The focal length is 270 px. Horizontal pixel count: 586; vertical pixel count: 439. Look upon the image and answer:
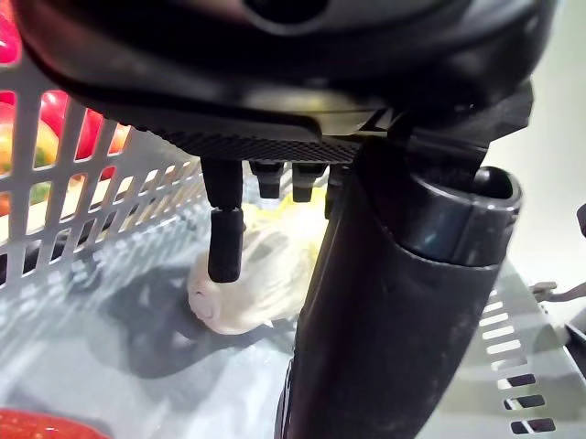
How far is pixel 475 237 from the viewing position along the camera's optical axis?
4.5cm

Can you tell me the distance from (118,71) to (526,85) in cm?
6.9

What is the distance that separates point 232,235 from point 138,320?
10.8 centimetres

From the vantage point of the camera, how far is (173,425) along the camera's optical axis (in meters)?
0.163

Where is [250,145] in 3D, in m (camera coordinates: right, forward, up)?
(-0.014, 0.072, 0.023)

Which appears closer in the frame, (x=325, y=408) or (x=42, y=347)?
(x=325, y=408)

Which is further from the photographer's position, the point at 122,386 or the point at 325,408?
the point at 122,386

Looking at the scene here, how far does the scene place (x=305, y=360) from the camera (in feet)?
0.224

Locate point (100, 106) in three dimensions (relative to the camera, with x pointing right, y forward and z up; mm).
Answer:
(-40, 54, 25)

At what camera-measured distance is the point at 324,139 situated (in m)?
0.061

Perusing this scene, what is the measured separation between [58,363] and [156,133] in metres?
0.167

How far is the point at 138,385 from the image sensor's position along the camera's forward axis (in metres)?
0.167

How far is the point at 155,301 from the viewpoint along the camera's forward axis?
0.654 feet

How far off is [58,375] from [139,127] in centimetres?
16.8

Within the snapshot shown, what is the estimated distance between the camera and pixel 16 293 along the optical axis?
155mm

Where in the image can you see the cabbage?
(261,274)

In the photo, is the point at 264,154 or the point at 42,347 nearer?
the point at 264,154

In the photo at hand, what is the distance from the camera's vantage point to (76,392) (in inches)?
5.92
